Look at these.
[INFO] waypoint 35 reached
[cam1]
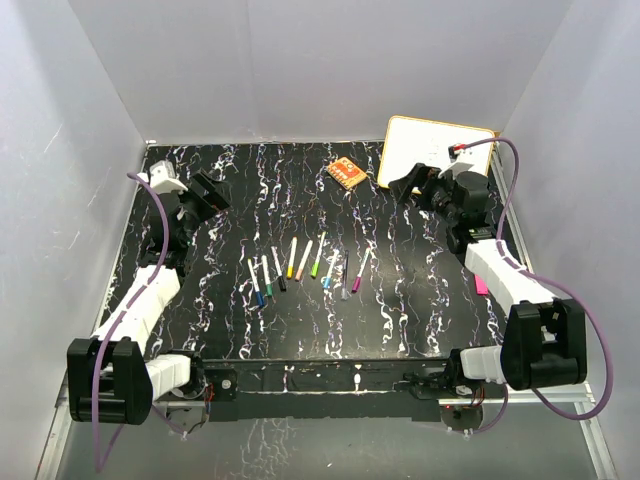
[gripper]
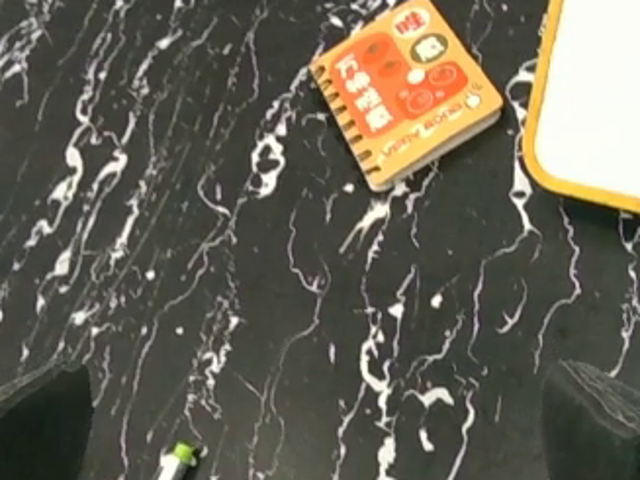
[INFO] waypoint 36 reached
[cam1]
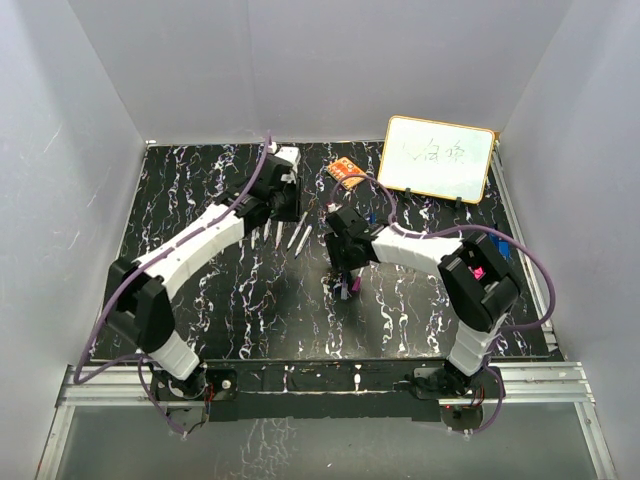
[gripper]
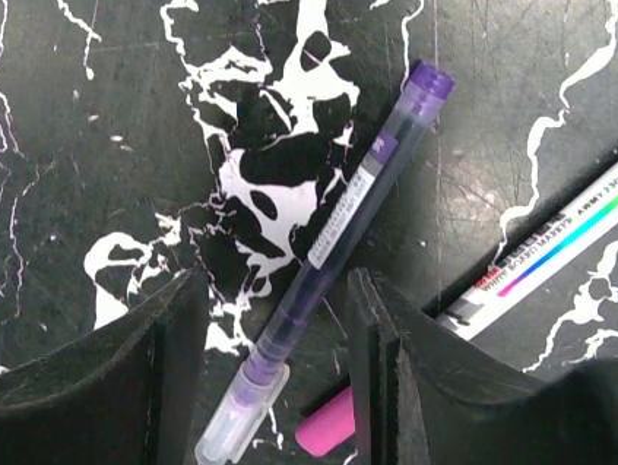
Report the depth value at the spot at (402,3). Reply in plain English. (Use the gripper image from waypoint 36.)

The z-distance from the camera to the spot at (402,3) is 13.0 centimetres.

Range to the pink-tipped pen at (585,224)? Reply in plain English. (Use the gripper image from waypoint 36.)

The z-distance from the camera to the pink-tipped pen at (585,224) is 13.8 centimetres.

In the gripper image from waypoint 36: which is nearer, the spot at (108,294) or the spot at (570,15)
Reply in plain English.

Of the spot at (108,294) and the spot at (570,15), the lower depth value goes to the spot at (570,15).

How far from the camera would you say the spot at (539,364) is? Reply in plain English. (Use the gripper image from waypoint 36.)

Seen from the camera, the spot at (539,364) lies at a depth of 17.0 centimetres.

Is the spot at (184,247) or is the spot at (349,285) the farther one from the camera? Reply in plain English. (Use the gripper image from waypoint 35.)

Looking at the spot at (184,247) and the spot at (349,285), the one further back is the spot at (184,247).

